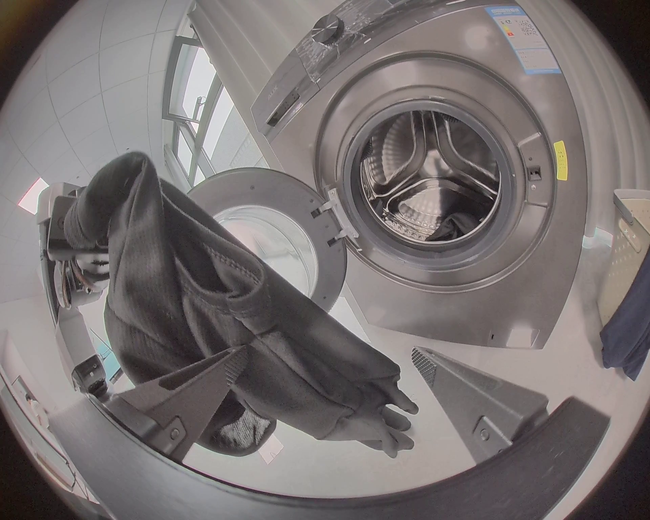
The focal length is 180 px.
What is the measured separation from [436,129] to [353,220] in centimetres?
36.6

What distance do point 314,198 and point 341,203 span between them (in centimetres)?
7.0

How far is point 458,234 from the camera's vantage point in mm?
359

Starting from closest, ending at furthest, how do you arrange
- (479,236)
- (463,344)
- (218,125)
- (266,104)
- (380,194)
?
(479,236) → (266,104) → (463,344) → (380,194) → (218,125)

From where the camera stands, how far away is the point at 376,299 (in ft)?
1.739

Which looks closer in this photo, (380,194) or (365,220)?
(365,220)

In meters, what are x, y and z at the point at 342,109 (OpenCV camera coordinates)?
(0.030, -0.271, 0.257)

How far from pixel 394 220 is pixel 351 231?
284 mm

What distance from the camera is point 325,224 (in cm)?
39.2

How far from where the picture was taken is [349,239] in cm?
45.6

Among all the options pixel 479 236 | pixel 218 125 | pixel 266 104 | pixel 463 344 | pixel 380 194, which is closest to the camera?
pixel 479 236

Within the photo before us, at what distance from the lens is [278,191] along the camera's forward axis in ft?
1.135

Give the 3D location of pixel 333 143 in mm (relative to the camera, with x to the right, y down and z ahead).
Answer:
(16, -234, 315)

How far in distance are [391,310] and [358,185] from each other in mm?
379

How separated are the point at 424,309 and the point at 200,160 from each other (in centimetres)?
308.9

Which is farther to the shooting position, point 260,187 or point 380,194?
point 380,194

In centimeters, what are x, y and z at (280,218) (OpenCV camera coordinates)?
(-9.6, -8.7, 35.9)

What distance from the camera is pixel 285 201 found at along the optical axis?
356mm

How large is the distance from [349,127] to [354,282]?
417 millimetres

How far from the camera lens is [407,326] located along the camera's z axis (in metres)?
0.514

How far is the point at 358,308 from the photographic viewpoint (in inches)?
28.11

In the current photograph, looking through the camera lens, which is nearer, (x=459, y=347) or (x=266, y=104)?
(x=266, y=104)

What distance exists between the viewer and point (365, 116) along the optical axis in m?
0.247
